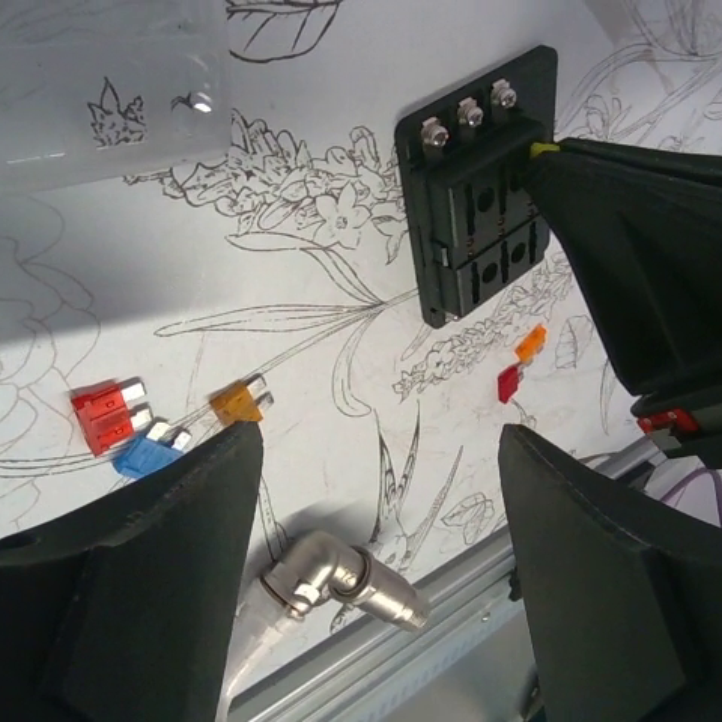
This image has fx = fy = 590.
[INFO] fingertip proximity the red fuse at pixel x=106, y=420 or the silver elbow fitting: red fuse
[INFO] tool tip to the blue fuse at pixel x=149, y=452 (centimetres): 7.2
